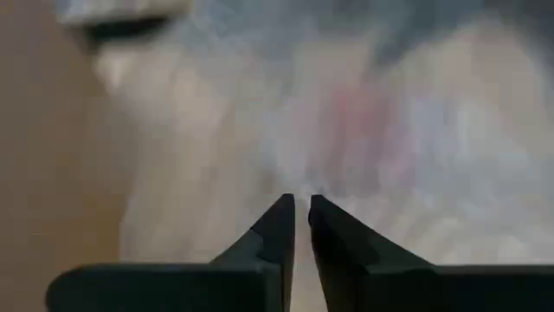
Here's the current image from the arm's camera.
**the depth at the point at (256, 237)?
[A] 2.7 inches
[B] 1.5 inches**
[A]

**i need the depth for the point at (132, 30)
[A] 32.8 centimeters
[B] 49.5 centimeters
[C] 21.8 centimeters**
[C]

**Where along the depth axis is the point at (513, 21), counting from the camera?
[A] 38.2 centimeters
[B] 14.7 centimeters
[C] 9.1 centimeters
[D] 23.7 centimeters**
[D]

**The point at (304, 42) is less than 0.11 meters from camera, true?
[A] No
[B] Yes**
[A]

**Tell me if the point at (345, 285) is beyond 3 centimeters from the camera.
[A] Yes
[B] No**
[A]

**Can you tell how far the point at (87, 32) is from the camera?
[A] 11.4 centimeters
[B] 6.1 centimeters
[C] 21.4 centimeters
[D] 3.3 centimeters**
[C]

